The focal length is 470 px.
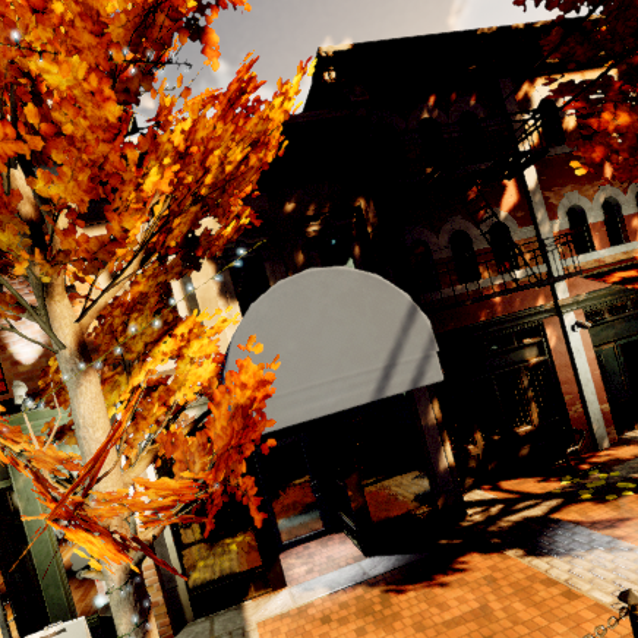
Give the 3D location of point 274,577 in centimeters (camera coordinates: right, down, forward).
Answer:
(-73, 427, 727)

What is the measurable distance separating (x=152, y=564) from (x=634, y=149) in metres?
8.71

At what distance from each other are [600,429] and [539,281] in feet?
13.0

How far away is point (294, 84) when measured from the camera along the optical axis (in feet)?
14.2

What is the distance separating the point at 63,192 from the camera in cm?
315

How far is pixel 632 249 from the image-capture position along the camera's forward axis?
37.3 ft

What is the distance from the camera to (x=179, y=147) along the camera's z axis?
3.56 metres

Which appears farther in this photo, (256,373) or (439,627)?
(439,627)

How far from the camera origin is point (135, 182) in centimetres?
341

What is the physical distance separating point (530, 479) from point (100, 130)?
32.0 ft

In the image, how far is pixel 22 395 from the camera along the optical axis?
6418mm

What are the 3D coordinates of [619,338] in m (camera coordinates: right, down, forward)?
(7.02, 0.53, 11.15)

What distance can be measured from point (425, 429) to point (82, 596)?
7837 mm

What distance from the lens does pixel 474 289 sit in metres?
10.2

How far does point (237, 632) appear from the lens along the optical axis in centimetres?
622

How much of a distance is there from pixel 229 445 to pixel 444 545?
19.1ft

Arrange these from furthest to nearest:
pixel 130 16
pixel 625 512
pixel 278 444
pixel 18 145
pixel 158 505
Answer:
pixel 278 444 → pixel 625 512 → pixel 130 16 → pixel 18 145 → pixel 158 505

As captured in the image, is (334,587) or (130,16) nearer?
(130,16)

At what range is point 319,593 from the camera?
6.79 meters

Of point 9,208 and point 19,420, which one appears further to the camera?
point 19,420

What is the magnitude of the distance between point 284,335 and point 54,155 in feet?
6.76

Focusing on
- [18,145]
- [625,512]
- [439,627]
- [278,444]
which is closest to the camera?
[18,145]

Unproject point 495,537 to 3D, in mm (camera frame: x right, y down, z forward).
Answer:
(2813, 3512, 7202)
